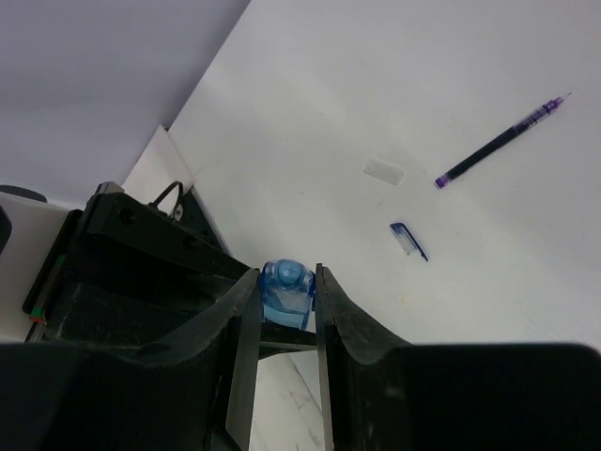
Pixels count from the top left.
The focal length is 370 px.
**So how far is the surface at (508, 118) from the surface at (497, 27)? Round it.**
Approximately 4 in

**Taking the surface at (582, 333) as the reference, how far behind it is the surface at (335, 262) in depth? Round it.**
Approximately 6 in

**What depth does the camera see the surface at (80, 114) at? Round it.**
Approximately 24 in

**Depth to the surface at (508, 118), please. Round it.**
Approximately 12 in

